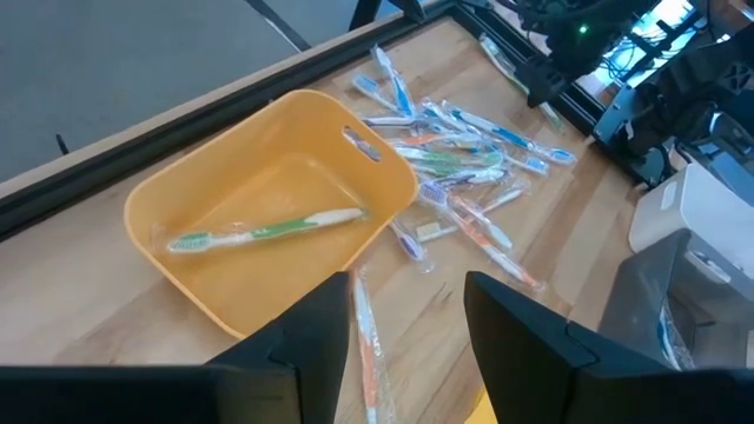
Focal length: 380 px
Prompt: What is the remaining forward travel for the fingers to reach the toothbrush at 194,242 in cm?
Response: 17.6

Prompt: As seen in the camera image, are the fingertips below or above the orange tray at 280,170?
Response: below

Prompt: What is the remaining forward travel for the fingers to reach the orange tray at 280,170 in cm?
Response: 28.2

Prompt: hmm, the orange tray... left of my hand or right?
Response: left

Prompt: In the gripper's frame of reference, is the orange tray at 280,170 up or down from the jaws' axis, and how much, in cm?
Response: 3.3 down

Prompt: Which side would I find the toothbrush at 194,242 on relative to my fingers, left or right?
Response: left

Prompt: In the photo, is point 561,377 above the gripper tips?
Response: no

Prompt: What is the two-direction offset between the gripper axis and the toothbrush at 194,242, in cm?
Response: 15.6 left, 6.6 down

